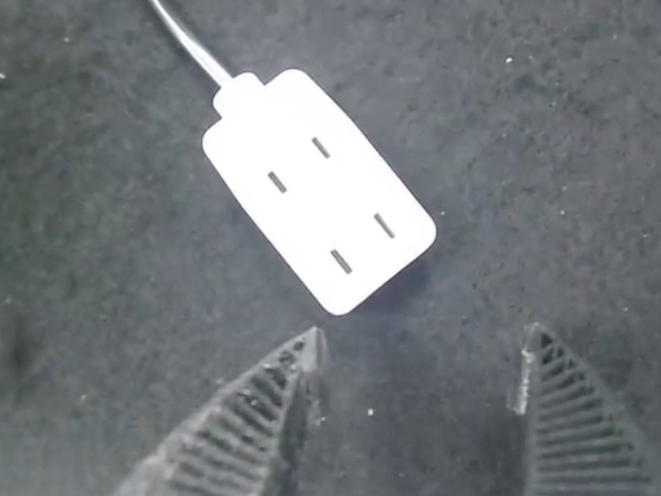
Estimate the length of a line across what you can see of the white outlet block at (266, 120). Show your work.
Actual span ≈ 2.8 cm
Edges: (213, 164), (315, 81)
Apparent span = √((315 − 213)² + (164 − 81)²) = 132 px
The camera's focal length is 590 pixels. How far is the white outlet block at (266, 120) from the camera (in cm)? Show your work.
Depth = focal length × actual span ÷ apparent span = 590 × 2.8 ÷ 132 = 12.5 cm
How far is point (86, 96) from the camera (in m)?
0.139
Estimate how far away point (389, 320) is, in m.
0.145
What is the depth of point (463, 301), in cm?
14.6
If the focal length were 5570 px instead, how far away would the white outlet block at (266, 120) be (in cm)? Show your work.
Depth = focal length × actual span ÷ apparent span = 5570 × 2.8 ÷ 132 = 118.2 cm
